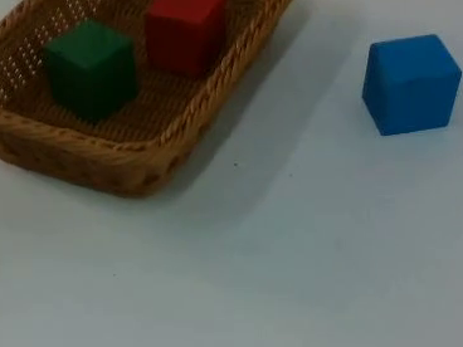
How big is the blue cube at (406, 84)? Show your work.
Physical size ≈ 7.2 cm
Edge pixels: (362, 91), (460, 77)
Size in pixels = √((460 − 362)² + (91 − 77)²) = 99 px
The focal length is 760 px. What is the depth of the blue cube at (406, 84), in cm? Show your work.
Distance from the camera = focal length × physical size / size in pixels = 760 × 7.2 / 99 = 55.3 cm
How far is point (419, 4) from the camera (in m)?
0.674
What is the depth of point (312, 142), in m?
0.571
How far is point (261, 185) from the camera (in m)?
0.546
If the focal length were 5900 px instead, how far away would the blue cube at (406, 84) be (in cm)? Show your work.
Distance from the camera = focal length × physical size / size in pixels = 5900 × 7.2 / 99 = 429.1 cm
